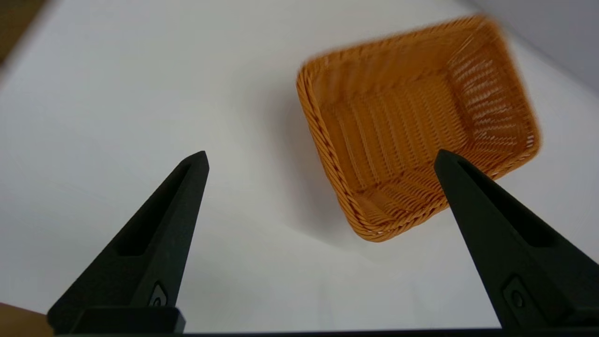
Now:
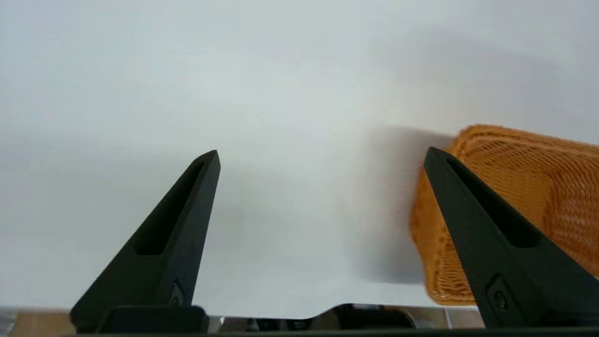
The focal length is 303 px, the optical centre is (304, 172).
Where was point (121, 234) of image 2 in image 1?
hidden
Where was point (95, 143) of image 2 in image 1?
[132, 155]
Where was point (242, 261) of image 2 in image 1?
[236, 299]
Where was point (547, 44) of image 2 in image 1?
hidden
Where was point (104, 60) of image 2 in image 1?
[163, 90]
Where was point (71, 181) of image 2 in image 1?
[99, 184]
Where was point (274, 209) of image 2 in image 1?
[278, 251]
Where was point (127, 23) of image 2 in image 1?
[190, 66]
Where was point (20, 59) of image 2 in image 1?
[98, 77]
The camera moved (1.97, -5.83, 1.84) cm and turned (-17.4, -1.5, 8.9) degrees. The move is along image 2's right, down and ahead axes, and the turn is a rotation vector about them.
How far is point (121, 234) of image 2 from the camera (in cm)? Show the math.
Same point in image 1: hidden, so can't triangulate
Estimated depth: about 30.9 cm
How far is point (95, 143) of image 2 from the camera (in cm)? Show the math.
Same point in image 1: (132, 155)
Lens distortion: small
Corrected for the turn = (132, 155) rotated by (17.4, 1.5, -8.9) degrees = (126, 88)
Shift in y = 88 - 143 = -55 px
Pixels from centre = 88 - 172 = -84 px
Depth = (focal length * move down - pixels from centre * move ahead) / shift = (303 * (-5.83) - (-84) * 1.84) / (-55) = (-1766.49 - (-154.56)) / (-55) = -1611.93 / (-55) = 29.3 cm
